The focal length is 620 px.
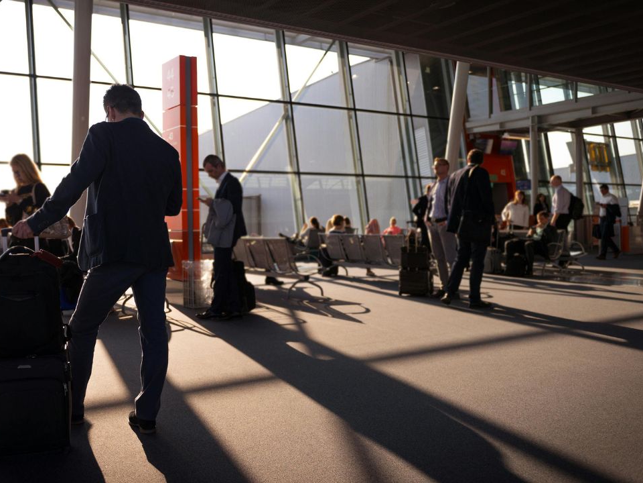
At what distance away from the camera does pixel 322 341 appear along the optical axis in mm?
5270

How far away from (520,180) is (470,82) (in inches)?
152

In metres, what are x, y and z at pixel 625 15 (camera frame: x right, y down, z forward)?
(3.41, -2.53, 7.17)

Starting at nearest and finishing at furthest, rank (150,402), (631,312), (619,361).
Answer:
(150,402) → (619,361) → (631,312)

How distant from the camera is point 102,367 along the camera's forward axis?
424cm

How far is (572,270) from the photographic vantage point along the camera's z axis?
12.0m

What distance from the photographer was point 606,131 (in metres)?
24.2

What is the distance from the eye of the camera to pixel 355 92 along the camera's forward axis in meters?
18.2

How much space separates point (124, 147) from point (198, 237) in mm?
5707

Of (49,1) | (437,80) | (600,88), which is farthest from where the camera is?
(437,80)

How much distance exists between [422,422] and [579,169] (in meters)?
17.7

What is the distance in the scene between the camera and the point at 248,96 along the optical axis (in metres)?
15.7

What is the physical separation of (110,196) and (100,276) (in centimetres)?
36

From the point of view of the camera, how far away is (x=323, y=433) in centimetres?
293

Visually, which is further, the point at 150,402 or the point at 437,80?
the point at 437,80

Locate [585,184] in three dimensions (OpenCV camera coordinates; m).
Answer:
(9.71, -2.11, 23.45)

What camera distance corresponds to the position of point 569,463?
102 inches

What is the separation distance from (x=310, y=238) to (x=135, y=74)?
6.40 m

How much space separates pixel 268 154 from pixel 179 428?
44.4 ft

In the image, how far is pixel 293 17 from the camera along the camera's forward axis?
256 inches

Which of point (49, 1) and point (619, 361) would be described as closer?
point (619, 361)

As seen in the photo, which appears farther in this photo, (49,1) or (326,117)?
(326,117)

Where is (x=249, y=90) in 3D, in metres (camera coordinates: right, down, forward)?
(-1.86, -3.88, 15.79)
